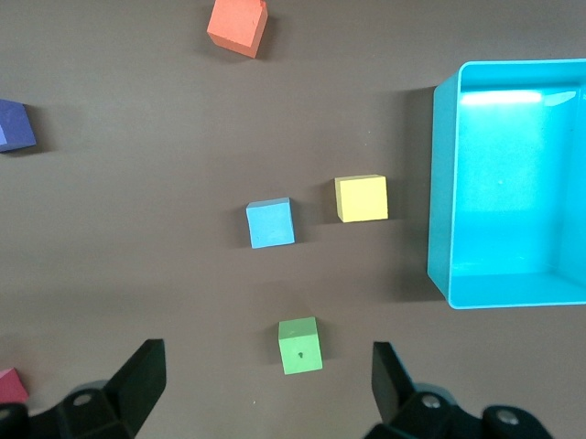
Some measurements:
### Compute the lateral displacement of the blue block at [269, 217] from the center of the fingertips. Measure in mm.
left 22 millimetres

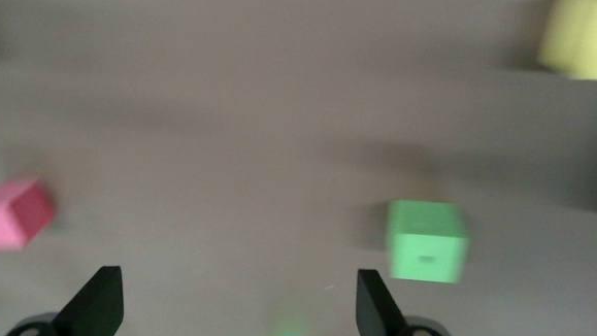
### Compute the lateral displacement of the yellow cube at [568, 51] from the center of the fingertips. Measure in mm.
right 269 millimetres

